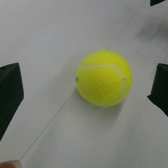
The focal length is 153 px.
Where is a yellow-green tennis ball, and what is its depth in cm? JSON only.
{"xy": [104, 77], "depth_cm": 15.3}
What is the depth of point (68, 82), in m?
0.210
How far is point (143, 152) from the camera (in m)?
0.184
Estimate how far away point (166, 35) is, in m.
0.306
